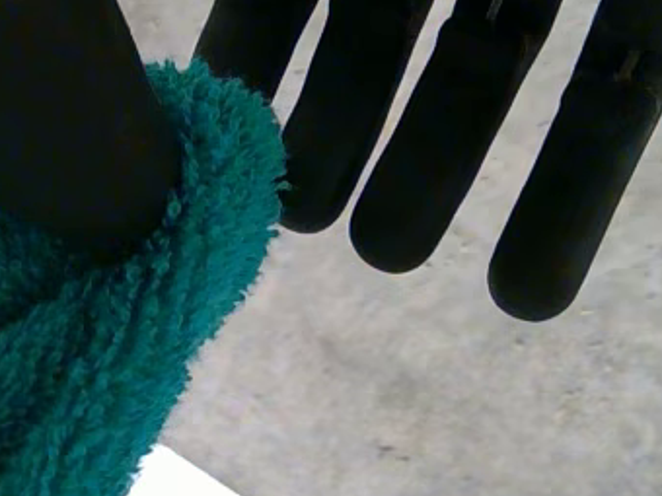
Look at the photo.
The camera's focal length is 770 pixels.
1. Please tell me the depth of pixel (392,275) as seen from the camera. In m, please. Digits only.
0.651
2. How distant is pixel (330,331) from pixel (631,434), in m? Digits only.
0.261
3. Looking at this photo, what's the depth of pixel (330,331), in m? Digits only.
0.659
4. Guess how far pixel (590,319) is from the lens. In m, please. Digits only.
0.629
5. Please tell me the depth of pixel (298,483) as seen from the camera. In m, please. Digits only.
0.668
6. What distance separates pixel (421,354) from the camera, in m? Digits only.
0.649
